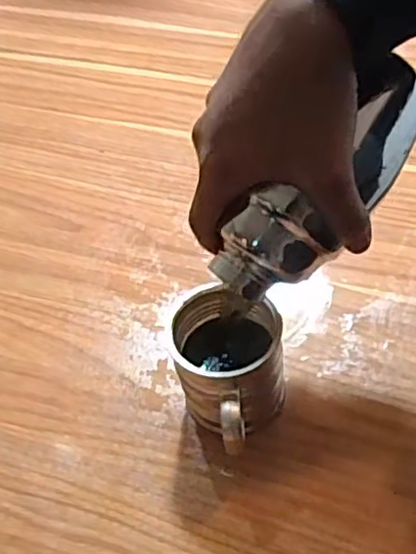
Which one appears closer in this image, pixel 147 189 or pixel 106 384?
pixel 106 384

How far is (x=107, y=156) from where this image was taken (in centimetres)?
65.0

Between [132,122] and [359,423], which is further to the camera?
[132,122]

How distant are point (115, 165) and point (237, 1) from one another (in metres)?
0.325

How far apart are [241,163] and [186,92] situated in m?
0.405

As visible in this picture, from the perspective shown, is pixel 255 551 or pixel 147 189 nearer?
pixel 255 551

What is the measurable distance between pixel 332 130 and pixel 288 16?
5.5cm

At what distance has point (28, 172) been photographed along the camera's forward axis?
0.650 m

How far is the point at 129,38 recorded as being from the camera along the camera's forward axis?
0.785 meters

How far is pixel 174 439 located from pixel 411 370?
0.184m

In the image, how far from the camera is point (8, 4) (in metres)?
0.870

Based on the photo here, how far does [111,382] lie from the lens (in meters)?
0.482

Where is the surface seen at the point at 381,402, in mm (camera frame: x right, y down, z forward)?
(128, 93, 441)

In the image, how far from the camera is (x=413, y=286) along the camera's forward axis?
50.3 centimetres

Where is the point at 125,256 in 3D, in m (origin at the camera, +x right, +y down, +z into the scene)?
(-0.072, -0.016, 0.562)

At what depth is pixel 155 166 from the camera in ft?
2.081

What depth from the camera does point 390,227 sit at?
0.545m

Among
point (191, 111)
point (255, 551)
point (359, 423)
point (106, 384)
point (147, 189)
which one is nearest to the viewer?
point (255, 551)

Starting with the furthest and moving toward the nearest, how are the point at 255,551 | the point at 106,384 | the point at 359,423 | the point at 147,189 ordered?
the point at 147,189 → the point at 106,384 → the point at 359,423 → the point at 255,551

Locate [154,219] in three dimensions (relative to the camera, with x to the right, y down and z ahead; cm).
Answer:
(-4.8, -5.2, 59.0)

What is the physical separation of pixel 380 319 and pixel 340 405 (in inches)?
3.30

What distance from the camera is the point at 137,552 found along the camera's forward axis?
0.397 meters

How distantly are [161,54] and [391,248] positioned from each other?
1.274 feet
